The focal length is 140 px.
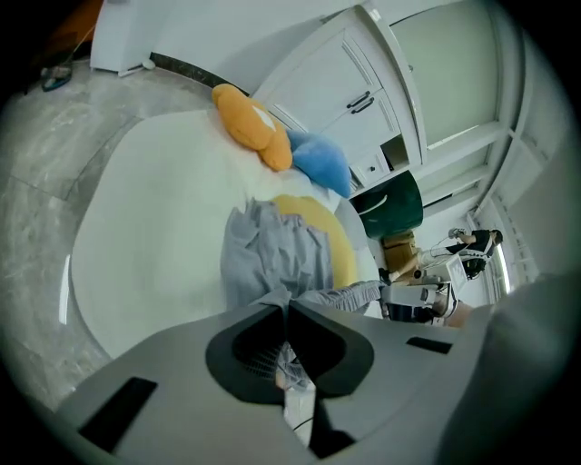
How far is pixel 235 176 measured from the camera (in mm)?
240

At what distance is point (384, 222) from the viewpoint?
130.2 cm

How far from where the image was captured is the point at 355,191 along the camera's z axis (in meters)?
1.006

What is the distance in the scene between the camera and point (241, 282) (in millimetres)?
161

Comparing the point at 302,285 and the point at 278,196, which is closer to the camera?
the point at 302,285

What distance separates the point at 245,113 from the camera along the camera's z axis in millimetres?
232

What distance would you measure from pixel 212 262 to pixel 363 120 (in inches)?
31.74

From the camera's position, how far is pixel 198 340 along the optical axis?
1.92 inches

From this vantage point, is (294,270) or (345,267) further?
(345,267)

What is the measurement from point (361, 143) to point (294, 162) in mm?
517

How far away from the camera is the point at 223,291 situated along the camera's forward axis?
0.482ft

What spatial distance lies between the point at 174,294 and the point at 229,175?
203mm

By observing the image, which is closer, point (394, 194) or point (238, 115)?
point (238, 115)

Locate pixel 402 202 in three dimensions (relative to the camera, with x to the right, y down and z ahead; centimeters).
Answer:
(108.3, -29.4, 105.1)

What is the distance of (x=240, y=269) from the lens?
0.165 meters

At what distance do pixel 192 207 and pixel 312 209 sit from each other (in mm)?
270

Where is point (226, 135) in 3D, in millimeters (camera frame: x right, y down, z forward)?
(-137, -219, 254)

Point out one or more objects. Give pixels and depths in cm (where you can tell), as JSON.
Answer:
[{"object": "blue cushion", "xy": [320, 160], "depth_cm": 41.9}, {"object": "white table", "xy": [153, 244]}, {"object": "green bin", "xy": [396, 204], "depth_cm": 112.0}, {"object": "orange cushion", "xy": [251, 126], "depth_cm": 24.6}]
